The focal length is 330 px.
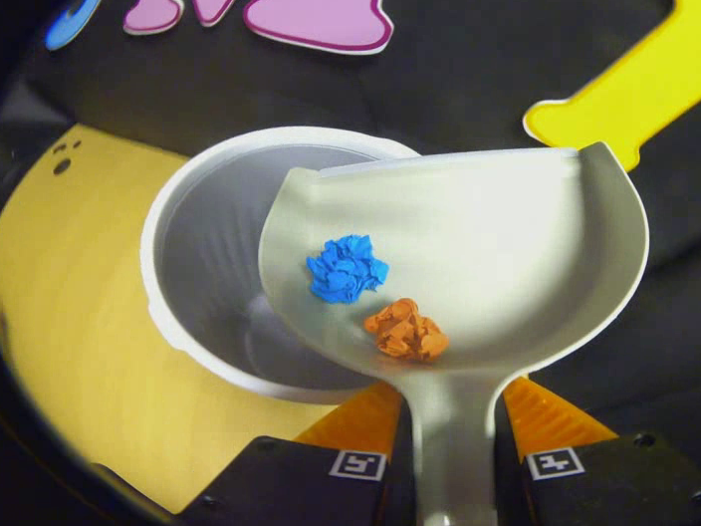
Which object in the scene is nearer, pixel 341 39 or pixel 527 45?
pixel 527 45

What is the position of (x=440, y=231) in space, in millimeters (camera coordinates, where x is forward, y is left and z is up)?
(176, -51, 20)

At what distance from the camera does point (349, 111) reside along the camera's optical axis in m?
0.278

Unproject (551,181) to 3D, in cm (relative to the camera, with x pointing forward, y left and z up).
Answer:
(15.3, -11.5, 5.4)

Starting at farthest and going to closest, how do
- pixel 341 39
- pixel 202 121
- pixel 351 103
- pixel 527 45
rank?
pixel 202 121 → pixel 351 103 → pixel 341 39 → pixel 527 45

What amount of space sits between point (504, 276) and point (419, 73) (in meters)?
0.201

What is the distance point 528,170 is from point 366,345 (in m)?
0.147

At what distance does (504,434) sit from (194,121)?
445mm

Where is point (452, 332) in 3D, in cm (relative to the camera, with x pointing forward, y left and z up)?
(15.9, -5.2, -4.3)

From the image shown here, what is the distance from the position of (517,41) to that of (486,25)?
0.029 metres

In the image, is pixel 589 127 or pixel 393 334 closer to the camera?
pixel 393 334

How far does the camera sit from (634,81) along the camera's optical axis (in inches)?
5.54

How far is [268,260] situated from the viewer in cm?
17.4

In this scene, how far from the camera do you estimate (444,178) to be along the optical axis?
17.7 centimetres

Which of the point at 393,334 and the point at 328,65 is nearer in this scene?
the point at 393,334

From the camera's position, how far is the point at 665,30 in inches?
3.15

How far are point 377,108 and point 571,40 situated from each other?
0.609 ft

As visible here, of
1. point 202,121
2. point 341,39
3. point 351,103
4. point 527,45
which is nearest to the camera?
point 527,45

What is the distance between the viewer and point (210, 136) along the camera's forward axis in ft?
1.179

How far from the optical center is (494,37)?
0.164m

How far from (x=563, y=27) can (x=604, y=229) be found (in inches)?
7.10

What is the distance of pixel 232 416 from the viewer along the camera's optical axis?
0.317m

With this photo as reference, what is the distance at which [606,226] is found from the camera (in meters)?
0.128
